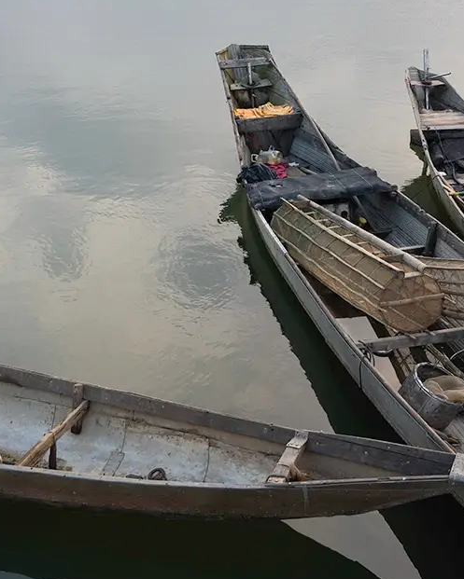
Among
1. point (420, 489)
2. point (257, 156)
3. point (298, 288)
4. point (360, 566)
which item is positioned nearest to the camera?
point (420, 489)

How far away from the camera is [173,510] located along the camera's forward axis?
7643 mm

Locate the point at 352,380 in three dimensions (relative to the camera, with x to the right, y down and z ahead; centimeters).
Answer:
(147, 111, 1078)

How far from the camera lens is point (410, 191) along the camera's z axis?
1620 centimetres

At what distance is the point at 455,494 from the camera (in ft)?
25.1

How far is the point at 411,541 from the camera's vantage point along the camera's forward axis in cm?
848

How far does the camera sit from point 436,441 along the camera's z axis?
8068mm

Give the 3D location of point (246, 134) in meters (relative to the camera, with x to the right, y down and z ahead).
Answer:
(0.27, -2.88, 16.37)

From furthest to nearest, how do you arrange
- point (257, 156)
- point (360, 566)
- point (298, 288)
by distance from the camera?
point (257, 156) > point (298, 288) > point (360, 566)

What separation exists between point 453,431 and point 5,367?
4621 millimetres

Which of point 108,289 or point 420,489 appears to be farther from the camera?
point 108,289

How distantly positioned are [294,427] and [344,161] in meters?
6.24

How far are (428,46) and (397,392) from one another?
62.3 feet

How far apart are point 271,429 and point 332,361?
3426 mm

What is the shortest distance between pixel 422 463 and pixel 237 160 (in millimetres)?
11676

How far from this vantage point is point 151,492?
24.7ft

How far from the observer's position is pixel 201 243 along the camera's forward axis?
14724 mm

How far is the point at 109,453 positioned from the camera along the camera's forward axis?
28.9 feet

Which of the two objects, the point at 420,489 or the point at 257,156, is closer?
the point at 420,489

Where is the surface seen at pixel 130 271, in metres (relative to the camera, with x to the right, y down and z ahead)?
(-1.56, -0.28, 13.75)

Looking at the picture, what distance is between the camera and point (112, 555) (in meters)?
8.46

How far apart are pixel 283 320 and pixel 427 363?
9.48 ft
